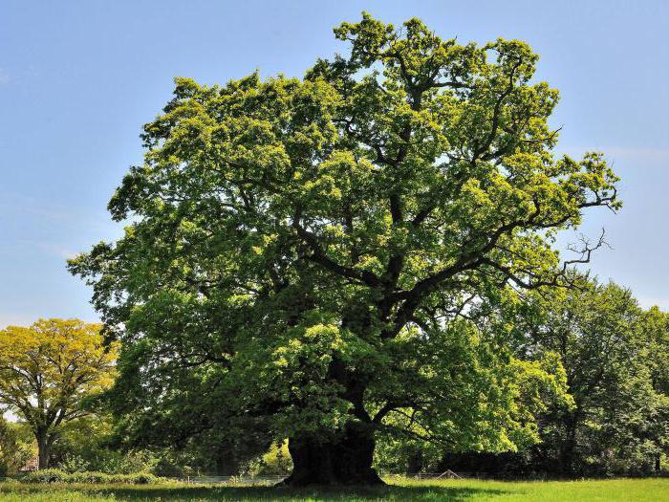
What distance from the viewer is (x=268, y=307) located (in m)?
20.2

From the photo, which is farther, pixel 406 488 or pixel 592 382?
pixel 592 382

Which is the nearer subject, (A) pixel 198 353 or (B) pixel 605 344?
(A) pixel 198 353

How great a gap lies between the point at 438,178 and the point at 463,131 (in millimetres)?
2634

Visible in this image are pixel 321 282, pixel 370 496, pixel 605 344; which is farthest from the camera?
pixel 605 344

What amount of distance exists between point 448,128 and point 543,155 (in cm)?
375

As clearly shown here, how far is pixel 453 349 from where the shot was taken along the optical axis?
70.0 ft

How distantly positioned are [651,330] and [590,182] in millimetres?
37538

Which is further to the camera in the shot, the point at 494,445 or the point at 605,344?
the point at 605,344

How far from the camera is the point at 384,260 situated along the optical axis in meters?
21.1

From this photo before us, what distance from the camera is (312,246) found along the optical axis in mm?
20625

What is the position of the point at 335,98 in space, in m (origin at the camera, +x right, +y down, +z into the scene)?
(0.05, -5.67, 20.25)

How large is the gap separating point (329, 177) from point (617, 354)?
34.5m

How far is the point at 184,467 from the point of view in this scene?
54.9 m

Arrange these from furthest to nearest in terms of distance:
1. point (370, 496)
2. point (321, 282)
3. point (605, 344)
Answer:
point (605, 344)
point (321, 282)
point (370, 496)

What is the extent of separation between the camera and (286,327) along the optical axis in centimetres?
1989

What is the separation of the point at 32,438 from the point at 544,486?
5643cm

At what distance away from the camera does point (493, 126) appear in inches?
795

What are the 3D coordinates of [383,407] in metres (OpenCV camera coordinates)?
(2.16, 6.89, 23.98)

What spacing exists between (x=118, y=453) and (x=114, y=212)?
1064cm

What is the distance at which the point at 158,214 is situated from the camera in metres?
20.9

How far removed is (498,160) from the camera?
21.6m

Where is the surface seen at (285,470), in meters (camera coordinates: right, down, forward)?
(-5.20, 23.20, 57.62)
